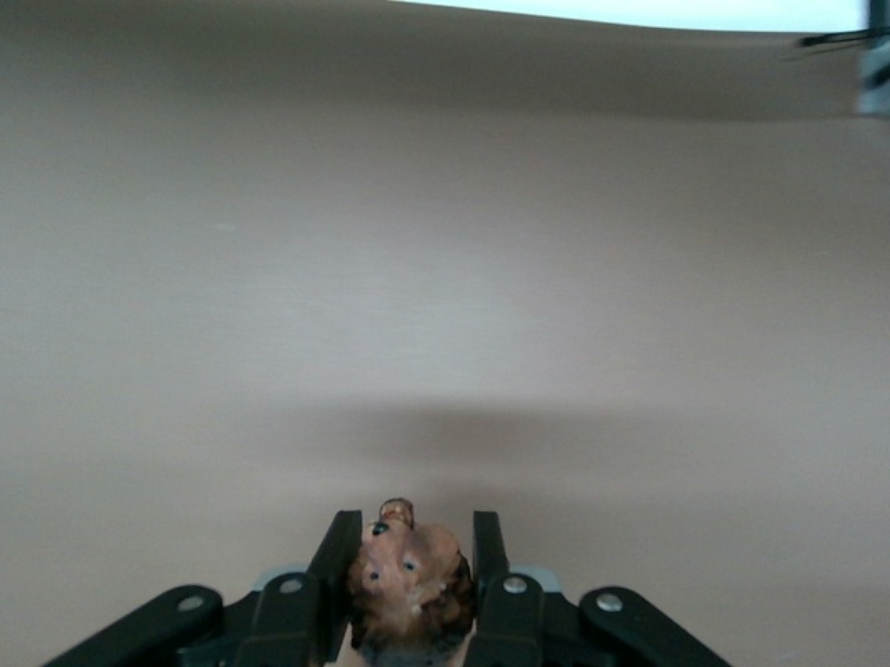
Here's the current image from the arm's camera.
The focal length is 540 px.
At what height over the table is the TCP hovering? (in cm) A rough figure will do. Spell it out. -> Thirteen centimetres
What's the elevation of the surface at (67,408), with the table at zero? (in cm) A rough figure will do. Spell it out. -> Zero centimetres
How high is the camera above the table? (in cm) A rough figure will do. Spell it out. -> Thirty centimetres
